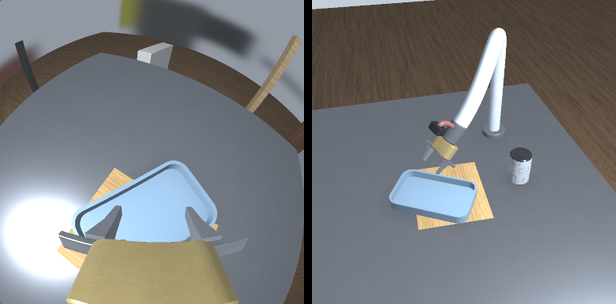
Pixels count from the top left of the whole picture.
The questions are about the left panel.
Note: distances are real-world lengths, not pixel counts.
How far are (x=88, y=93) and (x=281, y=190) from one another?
30.22 inches

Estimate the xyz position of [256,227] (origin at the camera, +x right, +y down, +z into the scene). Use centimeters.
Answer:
(27.7, 20.4, 24.6)

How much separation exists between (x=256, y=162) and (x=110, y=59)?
2.629 feet

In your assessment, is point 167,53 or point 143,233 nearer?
point 143,233

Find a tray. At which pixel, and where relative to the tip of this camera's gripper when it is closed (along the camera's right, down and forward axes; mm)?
(151, 206), offset (-2, 53, 136)

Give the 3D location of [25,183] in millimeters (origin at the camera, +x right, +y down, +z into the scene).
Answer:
(-320, 80, 227)

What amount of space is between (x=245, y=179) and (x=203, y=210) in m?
0.17

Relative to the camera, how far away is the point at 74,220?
0.19m

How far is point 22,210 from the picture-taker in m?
0.20

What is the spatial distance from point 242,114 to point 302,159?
3.948ft

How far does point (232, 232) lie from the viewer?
0.24m

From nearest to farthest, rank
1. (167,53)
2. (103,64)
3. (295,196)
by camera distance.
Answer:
(295,196), (103,64), (167,53)

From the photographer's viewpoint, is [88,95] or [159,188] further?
[88,95]

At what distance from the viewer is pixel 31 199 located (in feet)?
0.71

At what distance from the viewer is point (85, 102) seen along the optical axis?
383 millimetres

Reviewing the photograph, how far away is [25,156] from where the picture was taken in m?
0.26

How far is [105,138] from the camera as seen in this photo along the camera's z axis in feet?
1.06

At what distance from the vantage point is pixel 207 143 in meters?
0.36
